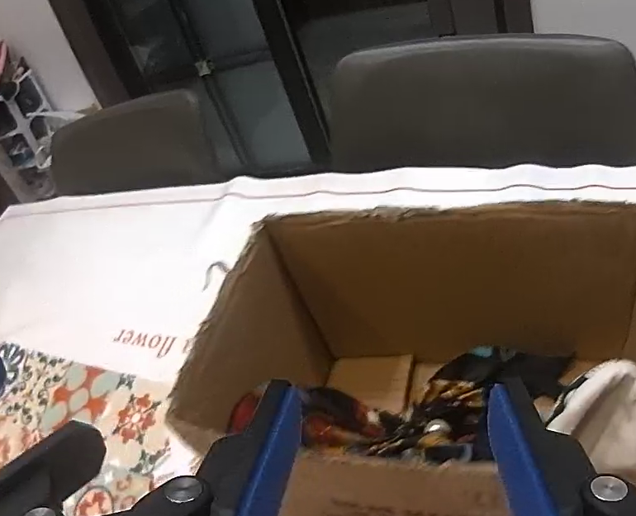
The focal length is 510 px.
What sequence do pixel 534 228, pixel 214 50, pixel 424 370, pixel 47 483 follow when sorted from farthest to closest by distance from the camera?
1. pixel 214 50
2. pixel 424 370
3. pixel 534 228
4. pixel 47 483

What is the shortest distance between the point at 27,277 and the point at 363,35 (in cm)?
262.9

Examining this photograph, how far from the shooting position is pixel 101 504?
377 mm

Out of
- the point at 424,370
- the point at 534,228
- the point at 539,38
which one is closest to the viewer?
the point at 534,228

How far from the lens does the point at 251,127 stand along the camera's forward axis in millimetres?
1843

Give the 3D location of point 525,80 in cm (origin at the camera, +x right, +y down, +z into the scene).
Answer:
(22.0, -19.5, 49.6)

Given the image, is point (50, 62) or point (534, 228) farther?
point (50, 62)

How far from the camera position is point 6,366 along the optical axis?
56.0cm

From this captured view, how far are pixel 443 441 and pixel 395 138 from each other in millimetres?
405

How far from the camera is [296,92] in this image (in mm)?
1604

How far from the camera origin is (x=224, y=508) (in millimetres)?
77

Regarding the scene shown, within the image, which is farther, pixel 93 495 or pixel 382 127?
pixel 382 127

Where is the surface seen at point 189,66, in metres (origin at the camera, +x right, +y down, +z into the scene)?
(-0.477, -0.679, 1.704)

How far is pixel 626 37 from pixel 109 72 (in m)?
1.756

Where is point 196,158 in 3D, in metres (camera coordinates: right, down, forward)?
(-0.175, -0.140, 0.701)

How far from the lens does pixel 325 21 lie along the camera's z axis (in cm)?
324.3

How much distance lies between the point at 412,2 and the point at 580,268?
10.483 feet

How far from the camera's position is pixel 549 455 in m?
0.082

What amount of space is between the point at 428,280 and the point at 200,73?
5.292ft

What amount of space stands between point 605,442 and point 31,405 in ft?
1.806

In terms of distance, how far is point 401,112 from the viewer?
0.572 m

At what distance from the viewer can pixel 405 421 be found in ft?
0.991

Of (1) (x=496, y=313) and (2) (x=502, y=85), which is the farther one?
(2) (x=502, y=85)
